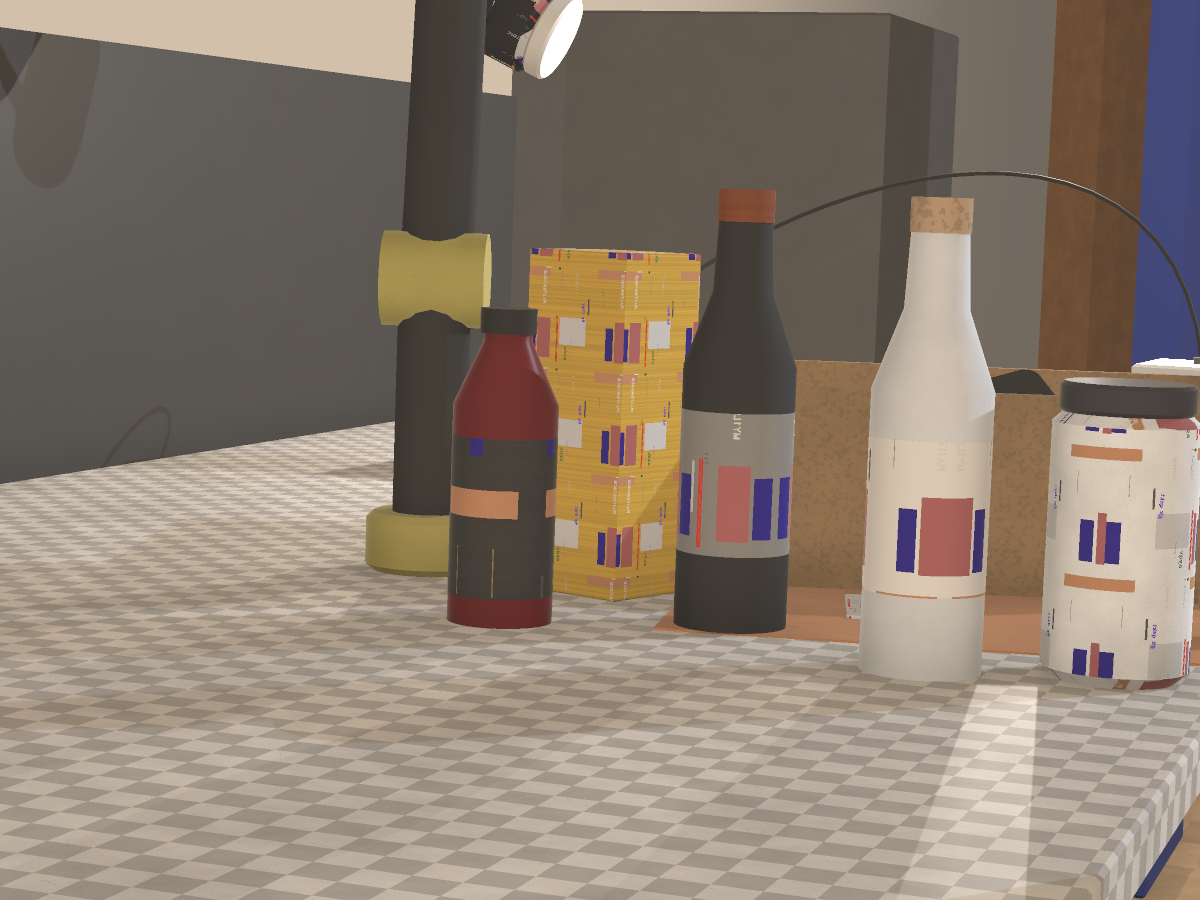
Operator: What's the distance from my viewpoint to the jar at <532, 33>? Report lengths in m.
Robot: In camera coordinates, the jar at <532, 33> has a depth of 1.88 m.
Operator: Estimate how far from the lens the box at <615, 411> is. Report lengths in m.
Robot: The picture puts the box at <615, 411> at a depth of 1.42 m.
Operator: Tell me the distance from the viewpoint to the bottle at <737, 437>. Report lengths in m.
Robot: The bottle at <737, 437> is at a depth of 1.32 m.
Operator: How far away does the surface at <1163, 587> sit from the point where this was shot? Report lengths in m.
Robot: The surface at <1163, 587> sits 1.21 m from the camera.
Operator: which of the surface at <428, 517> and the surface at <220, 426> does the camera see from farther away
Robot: From the camera's viewpoint, the farther of the surface at <428, 517> and the surface at <220, 426> is the surface at <220, 426>.
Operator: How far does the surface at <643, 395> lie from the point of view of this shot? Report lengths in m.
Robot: In this image, the depth of the surface at <643, 395> is roughly 1.43 m.
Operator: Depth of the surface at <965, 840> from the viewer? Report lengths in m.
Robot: In this image, the depth of the surface at <965, 840> is roughly 0.91 m.
